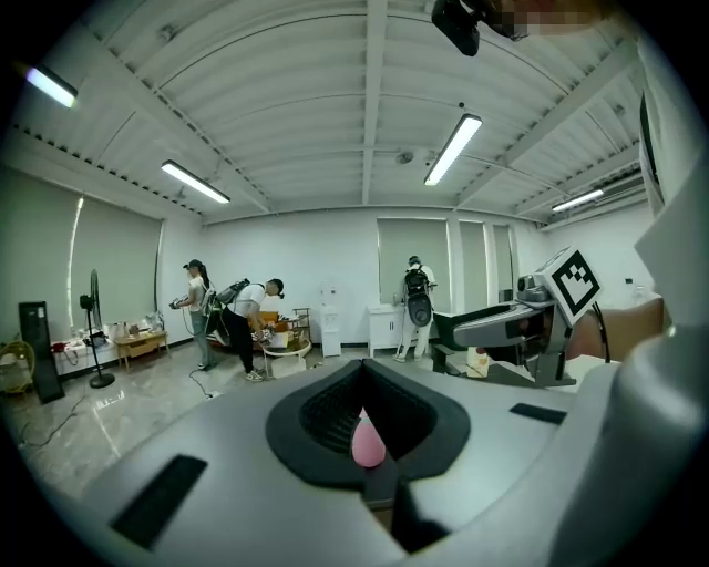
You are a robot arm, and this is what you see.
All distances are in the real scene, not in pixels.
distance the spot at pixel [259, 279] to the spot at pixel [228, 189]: 5.8 ft
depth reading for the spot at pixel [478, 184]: 7.1 ft
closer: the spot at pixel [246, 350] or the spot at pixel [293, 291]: the spot at pixel [246, 350]
